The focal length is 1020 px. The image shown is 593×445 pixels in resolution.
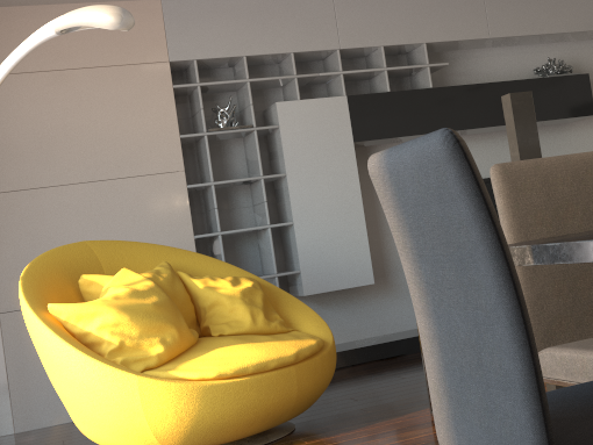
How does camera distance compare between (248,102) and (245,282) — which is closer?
(245,282)

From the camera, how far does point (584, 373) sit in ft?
7.54

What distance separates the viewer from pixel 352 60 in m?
7.31

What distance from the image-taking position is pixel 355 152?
729 cm

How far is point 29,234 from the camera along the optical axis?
6.34 metres

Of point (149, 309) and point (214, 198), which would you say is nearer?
point (149, 309)

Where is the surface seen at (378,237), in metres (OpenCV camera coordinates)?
(0.58, 0.11, 7.30)

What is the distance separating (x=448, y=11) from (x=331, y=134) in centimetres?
126

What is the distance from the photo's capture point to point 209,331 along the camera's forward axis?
4942mm

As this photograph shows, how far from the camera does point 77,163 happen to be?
6.44m

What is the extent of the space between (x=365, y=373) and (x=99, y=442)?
221 centimetres

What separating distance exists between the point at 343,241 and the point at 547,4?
7.78ft

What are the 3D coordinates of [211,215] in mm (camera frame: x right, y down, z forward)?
(-541, -49, 6790)

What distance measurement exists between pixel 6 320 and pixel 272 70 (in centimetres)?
236

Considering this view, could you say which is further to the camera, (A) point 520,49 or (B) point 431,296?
(A) point 520,49

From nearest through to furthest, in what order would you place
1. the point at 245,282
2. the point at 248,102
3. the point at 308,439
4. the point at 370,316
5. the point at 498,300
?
the point at 498,300, the point at 308,439, the point at 245,282, the point at 248,102, the point at 370,316

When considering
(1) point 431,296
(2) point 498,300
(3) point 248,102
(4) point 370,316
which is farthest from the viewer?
(4) point 370,316

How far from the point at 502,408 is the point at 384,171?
44 centimetres

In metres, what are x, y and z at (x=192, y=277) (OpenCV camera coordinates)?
(-0.50, 0.26, 5.16)

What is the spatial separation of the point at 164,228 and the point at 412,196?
5.03 m

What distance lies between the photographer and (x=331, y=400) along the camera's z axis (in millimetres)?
5438

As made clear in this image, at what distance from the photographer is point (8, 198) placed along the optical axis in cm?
633

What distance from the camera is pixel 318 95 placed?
23.7 ft
